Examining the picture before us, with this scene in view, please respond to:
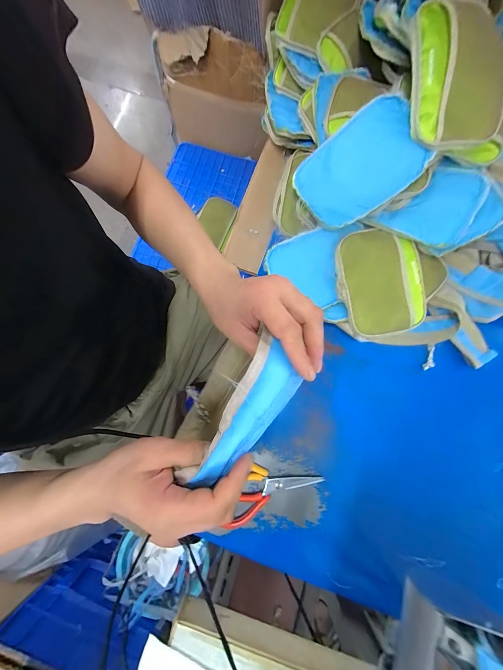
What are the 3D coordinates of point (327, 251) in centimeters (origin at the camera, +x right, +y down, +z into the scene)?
(14.0, -15.4, 42.5)

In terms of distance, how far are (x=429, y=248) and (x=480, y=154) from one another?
164mm

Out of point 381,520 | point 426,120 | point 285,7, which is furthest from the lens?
point 285,7

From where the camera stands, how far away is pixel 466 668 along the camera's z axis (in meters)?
0.133

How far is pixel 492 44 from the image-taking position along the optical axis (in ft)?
1.200

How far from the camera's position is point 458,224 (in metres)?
0.380

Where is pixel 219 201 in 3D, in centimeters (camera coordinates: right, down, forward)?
(-10.7, -45.3, 78.2)

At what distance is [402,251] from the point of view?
0.391 m

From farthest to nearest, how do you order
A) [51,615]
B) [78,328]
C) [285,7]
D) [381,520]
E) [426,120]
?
[51,615] → [285,7] → [381,520] → [426,120] → [78,328]

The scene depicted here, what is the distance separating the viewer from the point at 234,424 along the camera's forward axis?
19.9 centimetres

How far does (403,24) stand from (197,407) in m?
0.630

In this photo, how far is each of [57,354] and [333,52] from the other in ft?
2.276

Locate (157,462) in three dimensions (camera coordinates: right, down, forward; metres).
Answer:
(-0.082, 0.111, 0.202)

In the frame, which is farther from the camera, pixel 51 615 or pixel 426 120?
pixel 51 615

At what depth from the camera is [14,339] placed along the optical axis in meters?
0.236

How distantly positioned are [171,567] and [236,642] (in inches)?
22.29

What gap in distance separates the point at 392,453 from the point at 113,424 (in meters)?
0.501

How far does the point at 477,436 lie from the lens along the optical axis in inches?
16.39

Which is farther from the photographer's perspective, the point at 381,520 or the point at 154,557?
the point at 154,557

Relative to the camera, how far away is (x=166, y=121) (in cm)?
127.9

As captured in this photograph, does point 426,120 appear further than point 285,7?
No

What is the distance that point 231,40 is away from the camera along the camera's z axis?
0.627 metres

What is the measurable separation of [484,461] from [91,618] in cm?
100.3
